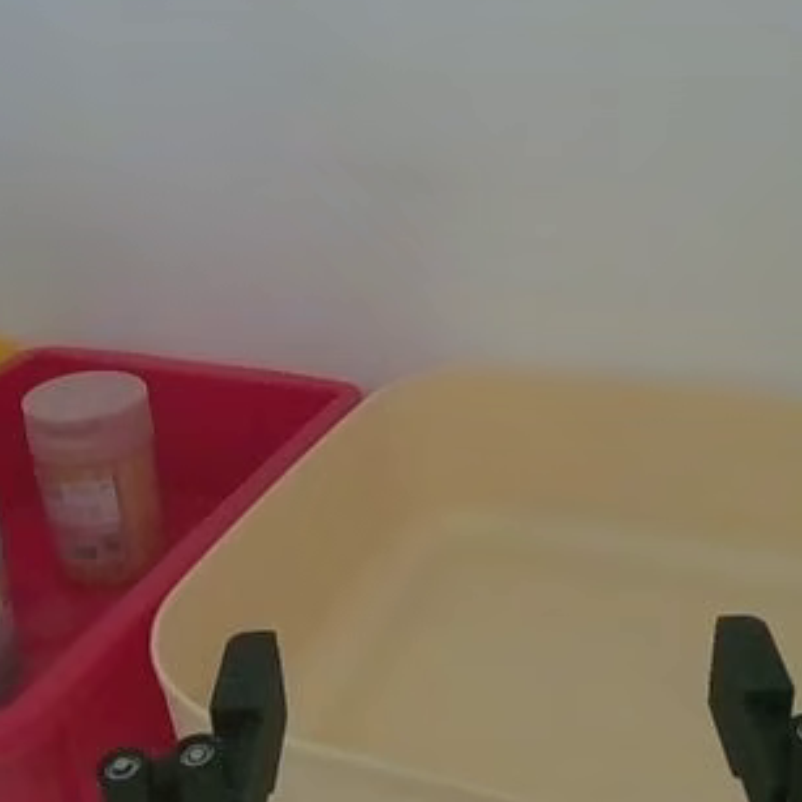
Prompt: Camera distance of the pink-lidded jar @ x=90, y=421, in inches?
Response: It's about 15.7 in away.

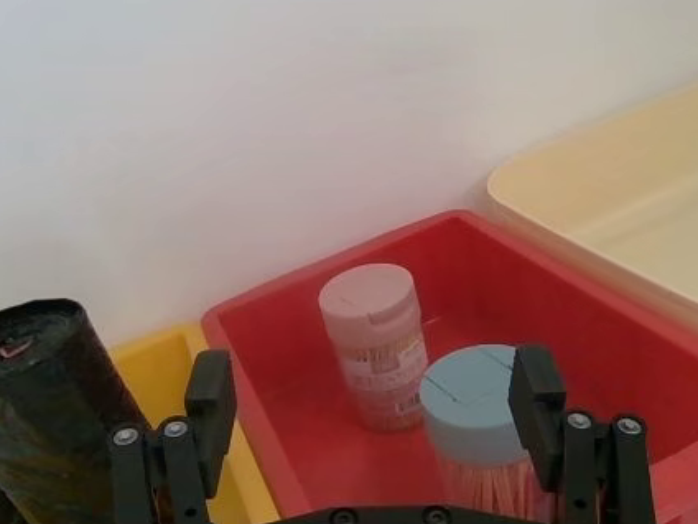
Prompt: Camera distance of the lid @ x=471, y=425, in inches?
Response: It's about 9.6 in away.

